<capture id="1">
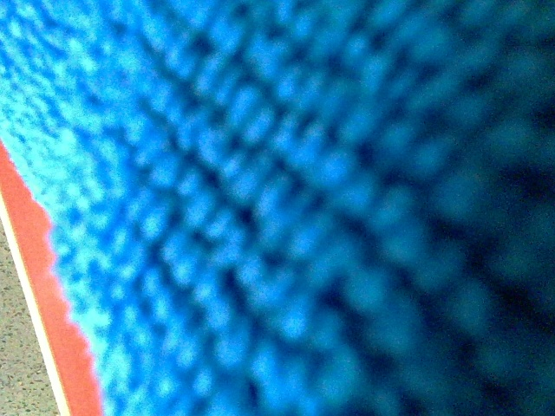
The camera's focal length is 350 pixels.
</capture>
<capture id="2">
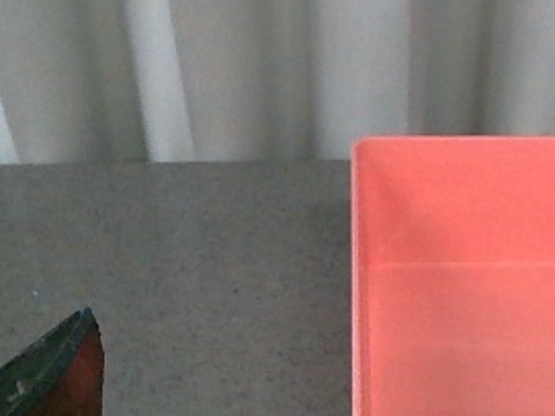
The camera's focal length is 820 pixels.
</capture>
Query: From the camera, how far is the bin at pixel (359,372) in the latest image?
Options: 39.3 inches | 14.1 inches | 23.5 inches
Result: 14.1 inches
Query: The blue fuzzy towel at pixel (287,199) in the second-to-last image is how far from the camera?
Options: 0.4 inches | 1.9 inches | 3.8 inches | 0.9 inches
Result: 0.9 inches
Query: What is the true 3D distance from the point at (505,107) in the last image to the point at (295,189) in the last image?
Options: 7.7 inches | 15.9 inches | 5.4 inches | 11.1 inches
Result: 7.7 inches
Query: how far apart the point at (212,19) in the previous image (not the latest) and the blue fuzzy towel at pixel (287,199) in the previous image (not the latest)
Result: 0.5 inches
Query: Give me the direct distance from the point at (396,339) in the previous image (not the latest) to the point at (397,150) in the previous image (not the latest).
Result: 0.5 inches
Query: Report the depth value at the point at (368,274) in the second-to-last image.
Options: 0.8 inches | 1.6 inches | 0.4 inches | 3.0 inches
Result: 0.8 inches
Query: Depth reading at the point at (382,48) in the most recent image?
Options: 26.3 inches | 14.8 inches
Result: 26.3 inches
